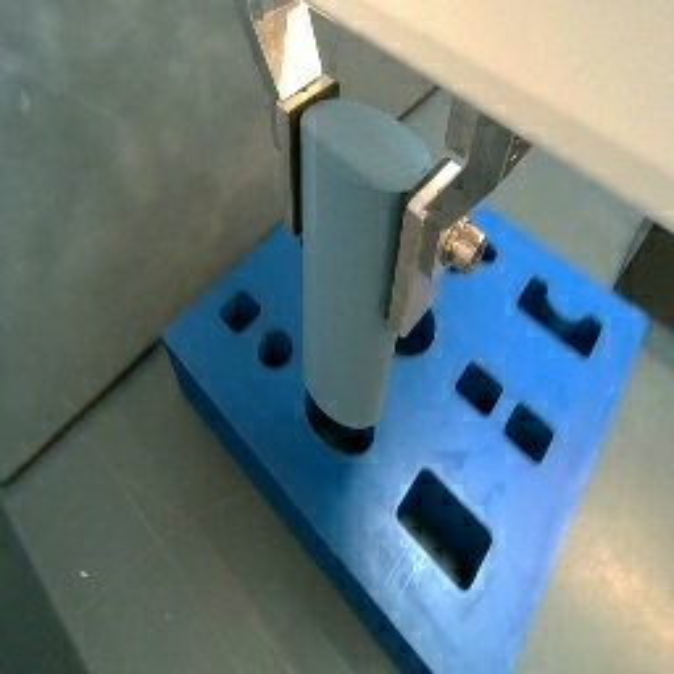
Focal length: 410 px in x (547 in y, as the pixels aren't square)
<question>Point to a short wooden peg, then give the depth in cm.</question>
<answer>I don't see the short wooden peg anywhere in the frame.</answer>
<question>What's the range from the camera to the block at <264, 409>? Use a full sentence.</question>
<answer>The block at <264, 409> has a depth from the camera of 23.5 centimetres.</answer>
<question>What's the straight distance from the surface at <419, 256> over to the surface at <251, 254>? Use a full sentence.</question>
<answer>Between the surface at <419, 256> and the surface at <251, 254>, the distance is 19.3 centimetres.</answer>
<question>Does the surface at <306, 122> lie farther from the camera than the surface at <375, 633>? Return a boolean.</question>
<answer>false</answer>
